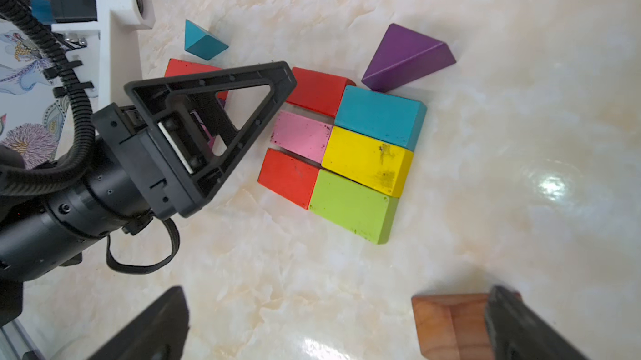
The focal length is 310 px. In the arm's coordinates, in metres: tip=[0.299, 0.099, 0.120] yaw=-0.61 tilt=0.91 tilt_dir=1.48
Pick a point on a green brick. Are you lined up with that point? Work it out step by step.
Green brick: pixel (352, 206)
Spot straight below the gripper: (435, 271)
Error right in the image ~ -0.049 m
Error up in the image ~ 0.037 m
Image right, in the arm's axes = (cos(yaw), sin(yaw)) = (cos(-0.61), sin(-0.61)) = (0.820, -0.573)
Image up, in the arm's axes = (-sin(yaw), cos(yaw)) = (0.573, 0.820)
Move = error right * image right + error up * image up = -0.049 * (0.820, -0.573) + 0.037 * (0.573, 0.820) = (-0.019, 0.058) m
Target = tip + move = (0.299, 0.099) + (-0.019, 0.058) = (0.280, 0.157) m
Distance to move = sqrt((-0.019)**2 + 0.058**2) = 0.061 m
Lined up (within 0.02 m)? 0.061 >= 0.02, so no
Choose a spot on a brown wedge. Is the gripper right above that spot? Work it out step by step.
Brown wedge: pixel (452, 335)
Spot straight below the gripper: (435, 271)
Error right in the image ~ 0.014 m
Error up in the image ~ -0.024 m
Image right, in the arm's axes = (cos(yaw), sin(yaw)) = (cos(-0.61), sin(-0.61)) = (0.820, -0.573)
Image up, in the arm's axes = (-sin(yaw), cos(yaw)) = (0.573, 0.820)
Move = error right * image right + error up * image up = 0.014 * (0.820, -0.573) + (-0.024) * (0.573, 0.820) = (-0.002, -0.028) m
Target = tip + move = (0.299, 0.099) + (-0.002, -0.028) = (0.297, 0.071) m
Distance to move = sqrt((-0.002)**2 + (-0.028)**2) = 0.028 m
Lined up (within 0.02 m)? 0.028 >= 0.02, so no
